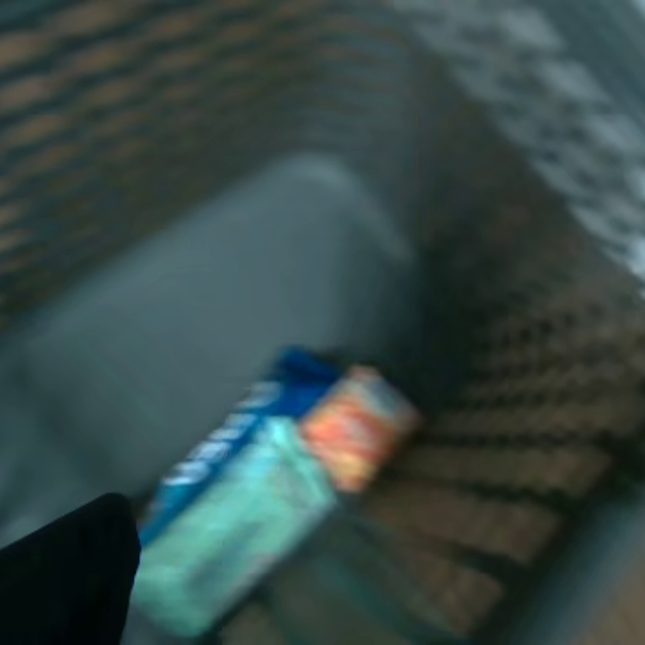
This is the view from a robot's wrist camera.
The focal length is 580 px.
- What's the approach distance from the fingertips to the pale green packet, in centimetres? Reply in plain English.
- For the fingertips to be even with the pale green packet, the arm must advance 18.6 centimeters.
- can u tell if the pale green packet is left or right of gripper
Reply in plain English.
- In this image, the pale green packet sits on the gripper's left.
